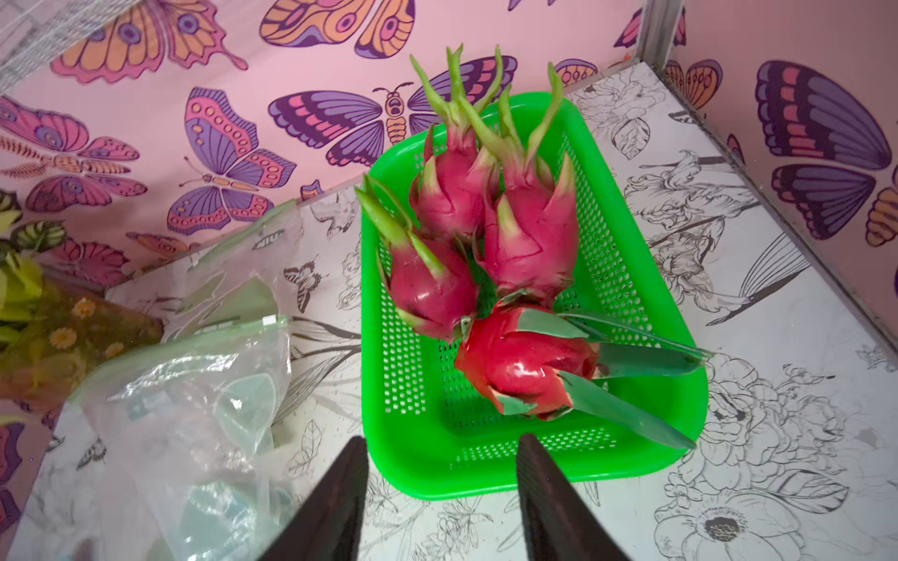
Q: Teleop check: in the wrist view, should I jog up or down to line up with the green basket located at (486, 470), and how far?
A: Down by 145 mm
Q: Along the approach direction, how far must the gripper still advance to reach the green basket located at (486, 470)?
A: 92 mm
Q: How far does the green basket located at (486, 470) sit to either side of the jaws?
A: Right by 34 mm
